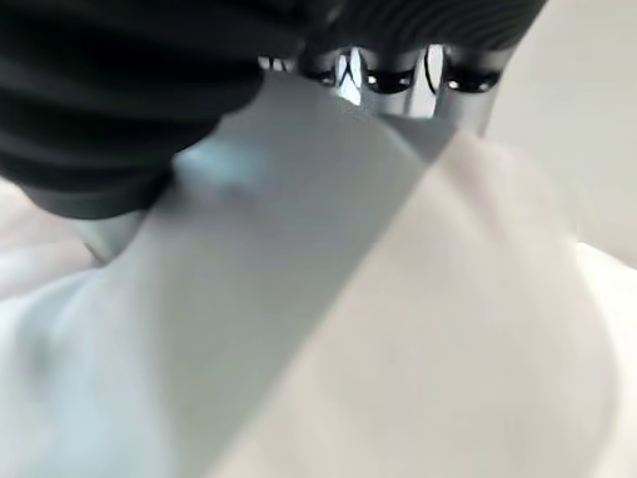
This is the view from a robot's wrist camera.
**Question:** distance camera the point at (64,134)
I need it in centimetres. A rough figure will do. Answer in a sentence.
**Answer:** In this image, the depth of the point at (64,134) is roughly 7 centimetres.

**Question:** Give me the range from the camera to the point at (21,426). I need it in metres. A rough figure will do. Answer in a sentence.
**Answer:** The range from the camera to the point at (21,426) is 0.12 metres.

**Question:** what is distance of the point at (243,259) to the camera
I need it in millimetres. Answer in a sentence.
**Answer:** The point at (243,259) lies at roughly 130 millimetres from the camera.

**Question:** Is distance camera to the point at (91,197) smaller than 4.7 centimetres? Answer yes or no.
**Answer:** No

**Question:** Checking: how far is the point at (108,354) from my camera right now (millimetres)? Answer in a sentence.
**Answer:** Seen from the camera, the point at (108,354) lies at a depth of 122 millimetres.

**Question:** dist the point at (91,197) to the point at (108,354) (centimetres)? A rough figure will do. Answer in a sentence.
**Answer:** A straight line from the point at (91,197) to the point at (108,354) would be 5 centimetres long.

